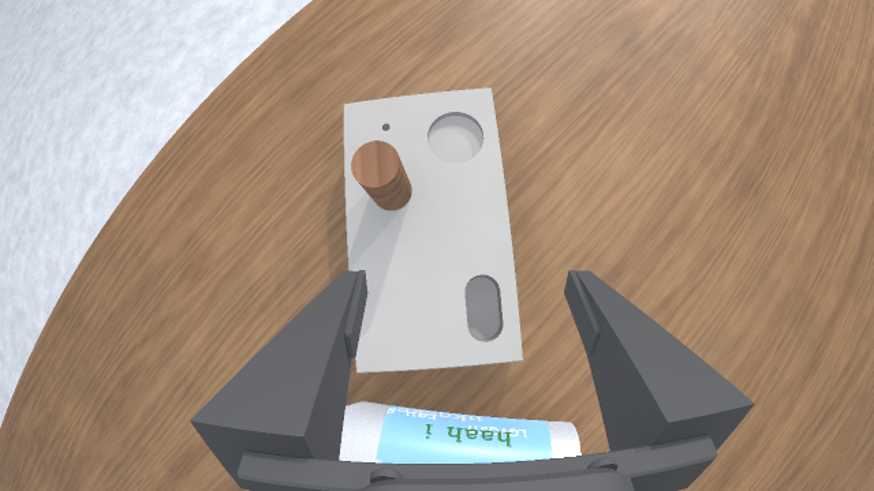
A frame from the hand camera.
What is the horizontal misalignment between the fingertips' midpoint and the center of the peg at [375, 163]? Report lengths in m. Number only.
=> 0.063
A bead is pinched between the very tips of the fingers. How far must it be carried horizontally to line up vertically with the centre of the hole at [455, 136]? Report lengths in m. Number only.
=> 0.081
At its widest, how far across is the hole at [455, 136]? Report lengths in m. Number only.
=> 0.030
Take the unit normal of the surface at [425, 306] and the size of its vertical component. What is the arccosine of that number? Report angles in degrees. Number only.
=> 0
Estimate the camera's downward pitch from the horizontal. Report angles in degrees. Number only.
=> 81
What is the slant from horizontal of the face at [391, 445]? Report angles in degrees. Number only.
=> 35
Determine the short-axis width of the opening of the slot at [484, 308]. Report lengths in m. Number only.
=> 0.017
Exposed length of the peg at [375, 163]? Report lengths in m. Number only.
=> 0.044
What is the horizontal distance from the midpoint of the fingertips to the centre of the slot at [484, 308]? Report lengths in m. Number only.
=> 0.012
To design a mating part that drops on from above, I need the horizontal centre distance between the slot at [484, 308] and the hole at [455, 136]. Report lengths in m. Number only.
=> 0.090
